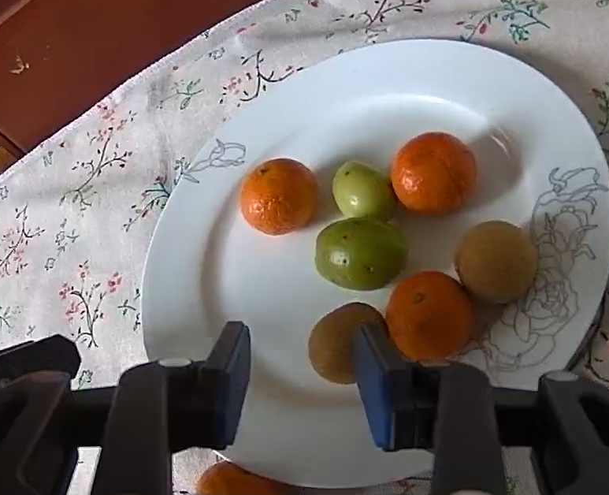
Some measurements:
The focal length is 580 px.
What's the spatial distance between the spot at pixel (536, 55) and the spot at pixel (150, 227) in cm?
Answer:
21.6 centimeters
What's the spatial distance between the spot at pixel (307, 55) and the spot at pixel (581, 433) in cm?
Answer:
27.0 centimeters
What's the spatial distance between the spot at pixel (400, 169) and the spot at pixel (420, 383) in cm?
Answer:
12.9 centimeters
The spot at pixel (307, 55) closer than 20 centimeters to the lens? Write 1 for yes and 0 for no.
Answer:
0
